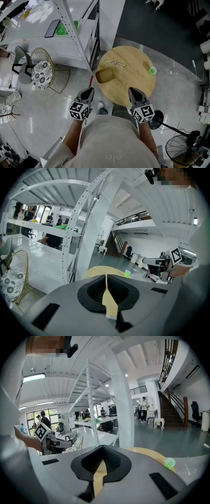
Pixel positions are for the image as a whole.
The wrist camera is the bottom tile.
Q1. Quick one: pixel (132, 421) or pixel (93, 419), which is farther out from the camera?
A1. pixel (132, 421)

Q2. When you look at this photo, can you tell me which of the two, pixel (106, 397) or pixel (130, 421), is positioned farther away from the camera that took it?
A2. pixel (106, 397)

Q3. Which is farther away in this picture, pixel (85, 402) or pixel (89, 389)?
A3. pixel (85, 402)

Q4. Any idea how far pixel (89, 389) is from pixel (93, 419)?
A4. 34.9cm

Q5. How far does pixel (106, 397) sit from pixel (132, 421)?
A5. 70.5cm

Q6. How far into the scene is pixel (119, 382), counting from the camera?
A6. 67.0cm

